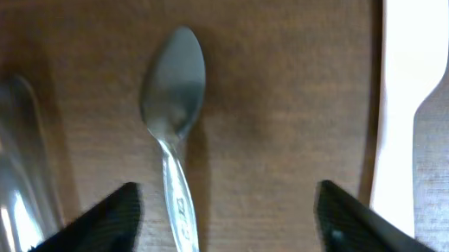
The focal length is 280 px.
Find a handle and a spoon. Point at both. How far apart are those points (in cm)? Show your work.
Handle: pixel (176, 191), depth ≈ 12.9 cm
Spoon: pixel (173, 87), depth ≈ 11.9 cm
Gap in the image plane ≈ 4.7 cm
Depth gap = 12.9 - 11.9 = 1.0 cm
Distance = sqrt(gap in the image plane^2 + depth gap^2) = sqrt(4.7^2 + 1.0^2) = 4.8 cm
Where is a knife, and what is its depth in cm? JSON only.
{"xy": [415, 45], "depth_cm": 10.5}
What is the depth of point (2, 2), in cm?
12.3
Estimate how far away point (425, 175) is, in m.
0.11
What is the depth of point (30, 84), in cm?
12.9
